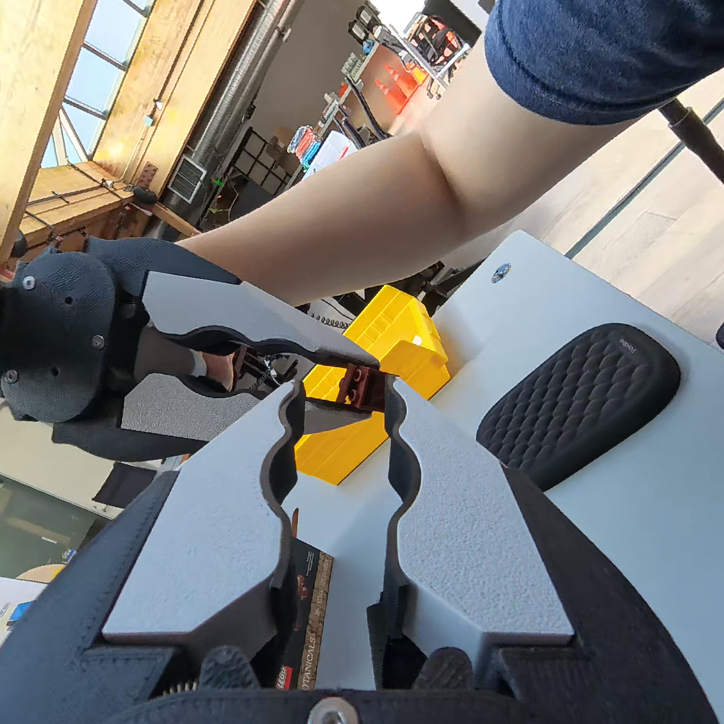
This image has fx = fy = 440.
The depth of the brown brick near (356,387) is 17.2 centimeters.
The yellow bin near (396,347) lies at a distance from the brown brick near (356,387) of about 40.7 centimeters.
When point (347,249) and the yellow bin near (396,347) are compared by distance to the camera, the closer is point (347,249).
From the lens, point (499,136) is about 28.9 centimeters away.
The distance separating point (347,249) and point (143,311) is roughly 15.9 centimeters.
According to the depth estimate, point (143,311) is 18.6 centimeters from the camera.
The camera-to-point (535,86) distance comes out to 25.6 centimeters.
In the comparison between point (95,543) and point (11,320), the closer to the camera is point (95,543).
